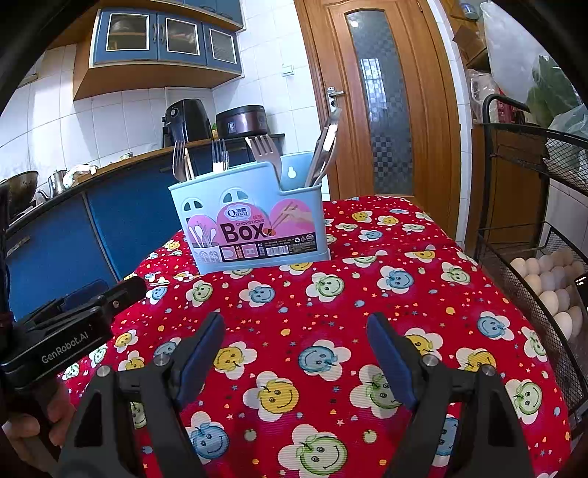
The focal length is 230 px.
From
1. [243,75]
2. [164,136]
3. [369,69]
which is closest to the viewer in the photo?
[164,136]

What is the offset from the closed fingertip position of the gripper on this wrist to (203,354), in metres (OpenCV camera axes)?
(-0.039, 0.005, -0.047)

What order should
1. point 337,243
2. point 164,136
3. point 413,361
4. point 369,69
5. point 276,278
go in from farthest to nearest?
point 369,69 → point 164,136 → point 337,243 → point 276,278 → point 413,361

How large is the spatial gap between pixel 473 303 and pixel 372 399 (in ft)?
0.430

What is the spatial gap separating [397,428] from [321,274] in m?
0.174

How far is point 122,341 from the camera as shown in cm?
19.4

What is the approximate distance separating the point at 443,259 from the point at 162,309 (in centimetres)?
34.9

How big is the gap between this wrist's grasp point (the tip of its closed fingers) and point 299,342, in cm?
6.0

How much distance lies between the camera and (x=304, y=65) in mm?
1055

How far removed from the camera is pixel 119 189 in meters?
0.508

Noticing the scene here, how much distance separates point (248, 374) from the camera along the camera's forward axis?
6.09 inches

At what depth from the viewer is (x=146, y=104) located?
0.891 meters

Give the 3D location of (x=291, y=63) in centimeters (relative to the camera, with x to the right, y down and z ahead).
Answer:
(-1.8, -124.7, 106.5)

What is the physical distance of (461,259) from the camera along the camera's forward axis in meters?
0.222

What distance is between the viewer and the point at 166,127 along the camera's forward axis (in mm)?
863

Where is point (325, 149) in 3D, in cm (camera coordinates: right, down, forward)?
(3.5, -11.9, 23.2)

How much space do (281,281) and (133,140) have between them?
4.158ft

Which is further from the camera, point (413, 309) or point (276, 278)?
point (276, 278)

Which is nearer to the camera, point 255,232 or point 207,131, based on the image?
point 255,232

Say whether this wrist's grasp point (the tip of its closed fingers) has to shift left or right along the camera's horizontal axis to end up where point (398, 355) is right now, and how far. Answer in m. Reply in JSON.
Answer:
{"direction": "right", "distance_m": 0.039}

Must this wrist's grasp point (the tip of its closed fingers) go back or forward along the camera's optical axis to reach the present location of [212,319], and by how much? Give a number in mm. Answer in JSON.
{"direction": "back", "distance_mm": 29}

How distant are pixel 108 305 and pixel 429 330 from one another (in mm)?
237

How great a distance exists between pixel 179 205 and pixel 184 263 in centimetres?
13.7

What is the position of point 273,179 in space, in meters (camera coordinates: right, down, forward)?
(-0.023, -0.081, 0.233)

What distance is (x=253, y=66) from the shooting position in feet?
3.752

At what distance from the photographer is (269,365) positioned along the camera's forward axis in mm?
161

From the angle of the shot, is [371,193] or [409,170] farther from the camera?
[371,193]
